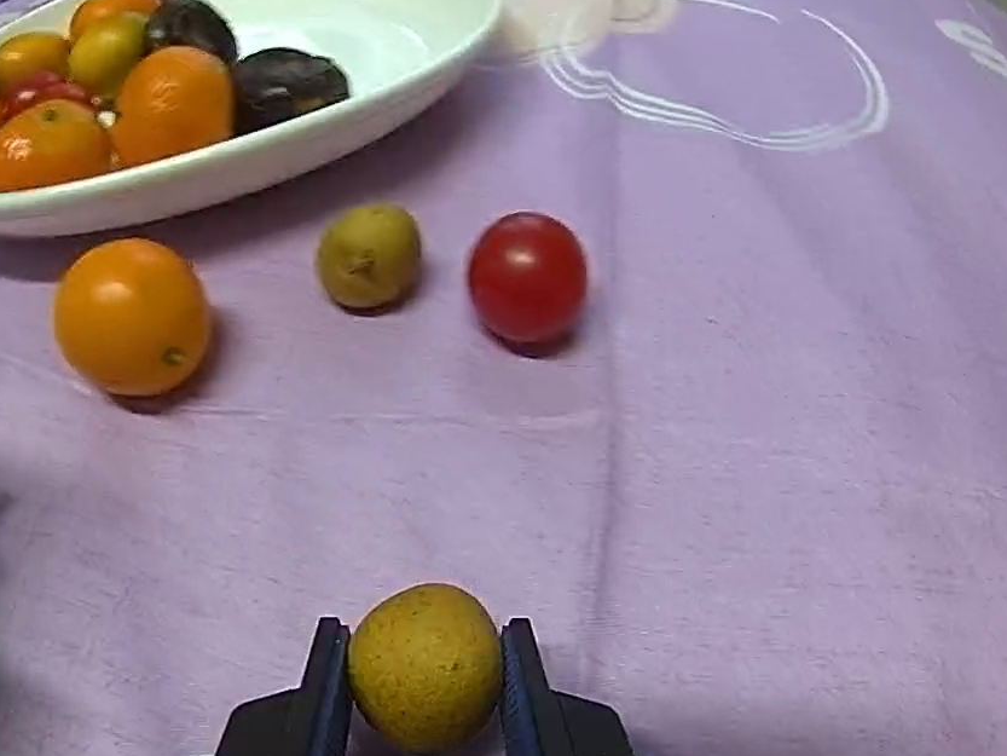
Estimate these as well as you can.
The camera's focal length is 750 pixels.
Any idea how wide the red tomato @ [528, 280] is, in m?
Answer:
0.028 meters
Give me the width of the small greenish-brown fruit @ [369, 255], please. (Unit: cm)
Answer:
2.6 centimeters
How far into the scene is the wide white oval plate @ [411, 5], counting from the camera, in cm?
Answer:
28.3 centimeters
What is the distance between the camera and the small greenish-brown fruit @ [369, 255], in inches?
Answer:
6.9 inches
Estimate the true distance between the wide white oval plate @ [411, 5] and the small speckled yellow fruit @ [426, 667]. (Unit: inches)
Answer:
11.3 inches
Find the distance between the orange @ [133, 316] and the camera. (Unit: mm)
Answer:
155 millimeters
